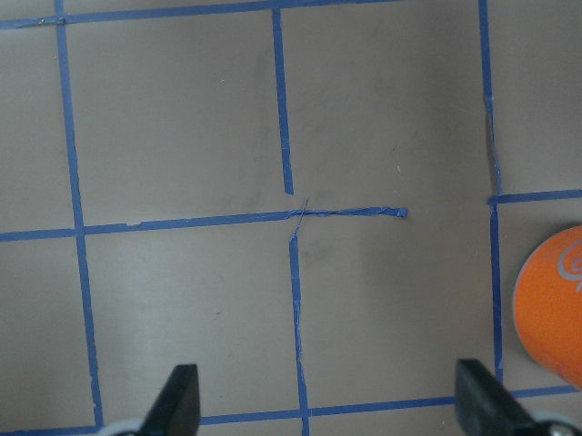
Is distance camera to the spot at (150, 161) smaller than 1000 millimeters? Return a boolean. true
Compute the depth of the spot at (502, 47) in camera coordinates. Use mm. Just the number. 483
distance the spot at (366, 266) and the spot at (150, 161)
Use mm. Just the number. 276
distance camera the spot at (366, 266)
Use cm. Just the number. 49
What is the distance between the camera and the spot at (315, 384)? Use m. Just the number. 0.50
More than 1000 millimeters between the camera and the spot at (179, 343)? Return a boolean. false
